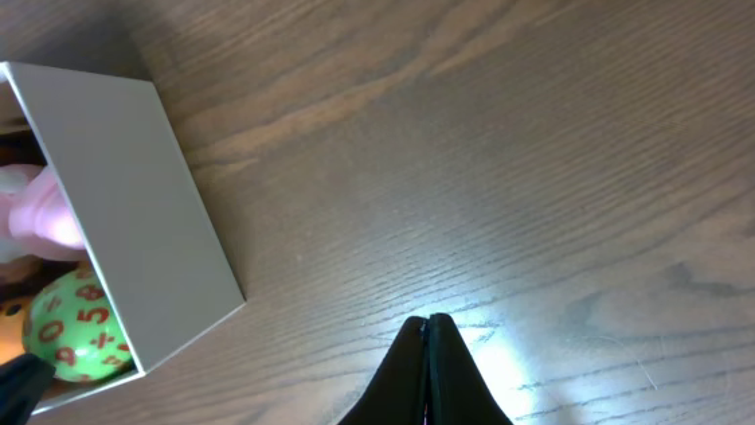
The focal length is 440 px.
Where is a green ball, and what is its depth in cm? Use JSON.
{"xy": [74, 326], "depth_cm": 24.4}
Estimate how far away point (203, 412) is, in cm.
35.7
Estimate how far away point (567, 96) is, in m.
0.284
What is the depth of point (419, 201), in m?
0.307
